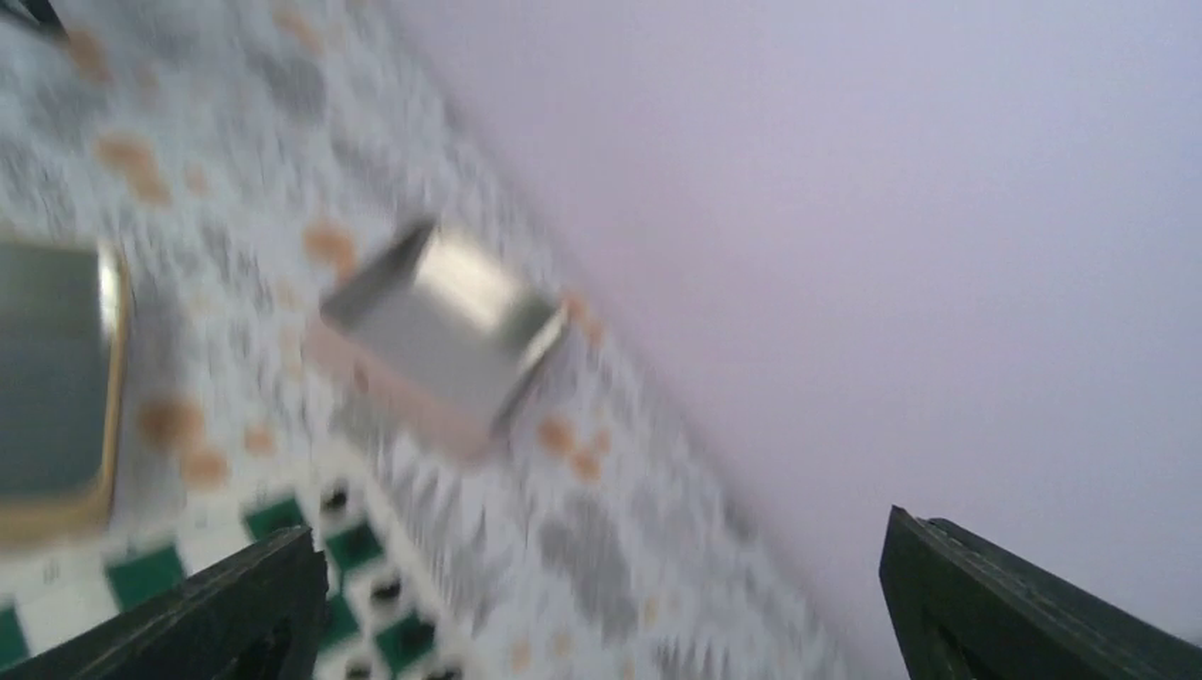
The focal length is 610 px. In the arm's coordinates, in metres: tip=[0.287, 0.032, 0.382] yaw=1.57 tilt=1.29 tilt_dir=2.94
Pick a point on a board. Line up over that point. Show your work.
Board: pixel (68, 587)
Going straight down, the gripper lands: below the image
Error right in the image ≈ -0.122 m
Error up in the image ≈ 0.096 m
Image right, in the arm's axes = (cos(yaw), sin(yaw)) = (cos(1.57), sin(1.57)) = (0.001, 1.000)
Image up, in the arm's axes = (-sin(yaw), cos(yaw)) = (-1.000, 0.001)
Move = error right * image right + error up * image up = -0.122 * (0.001, 1.000) + 0.096 * (-1.000, 0.001) = (-0.096, -0.122) m
Goal = tip + move = (0.287, 0.032) + (-0.096, -0.122) = (0.191, -0.090) m
Distance to move = sqrt((-0.096)^2 + (-0.122)^2) = 0.155 m
Lined up before the move (within 0.02 m)? 0.155 >= 0.02, so no
